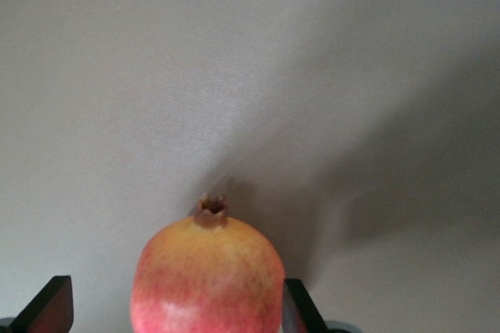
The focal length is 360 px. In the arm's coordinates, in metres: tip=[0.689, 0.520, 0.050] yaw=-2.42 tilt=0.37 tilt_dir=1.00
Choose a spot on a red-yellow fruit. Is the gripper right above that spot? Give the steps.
Red-yellow fruit: at (208, 298)
Where the gripper would land: (180, 286)
Error right in the picture ≈ 0.017 m
Error up in the picture ≈ 0.005 m (as if seen from straight overhead; perspective puts the point's pixel below the landing spot)
Picture right, in the arm's axes = (cos(yaw), sin(yaw)) = (cos(-2.42), sin(-2.42)) = (-0.751, -0.661)
Picture up, in the arm's axes = (-sin(yaw), cos(yaw)) = (0.661, -0.751)
Move = error right * picture right + error up * picture up = 0.017 * (-0.751, -0.661) + 0.005 * (0.661, -0.751) = (-0.009, -0.015) m
New position = tip + move = (0.689, 0.520) + (-0.009, -0.015) = (0.680, 0.505) m
Distance to move = sqrt((-0.009)^2 + (-0.015)^2) = 0.017 m
Lined up (within 0.02 m)? 0.017 < 0.02, so yes
